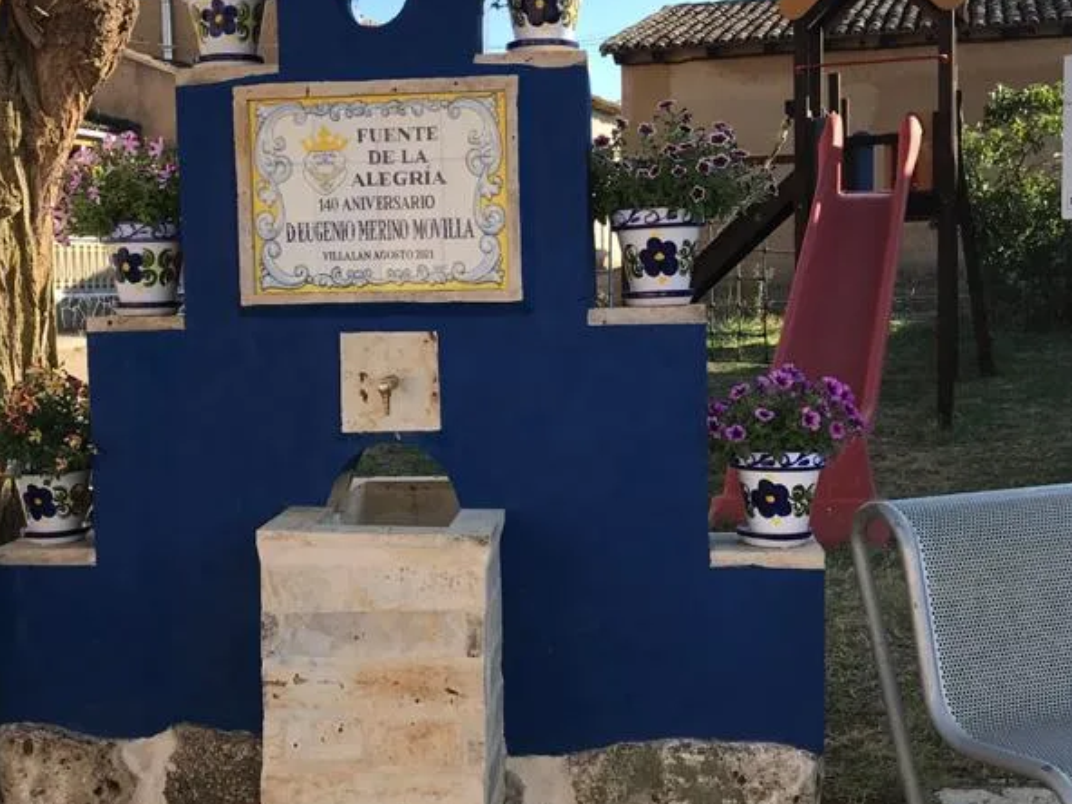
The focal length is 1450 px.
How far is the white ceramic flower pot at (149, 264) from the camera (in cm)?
408.6
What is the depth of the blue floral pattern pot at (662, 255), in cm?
387.7
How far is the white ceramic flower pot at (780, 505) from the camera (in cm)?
386.7
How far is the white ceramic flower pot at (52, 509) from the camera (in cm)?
421.1
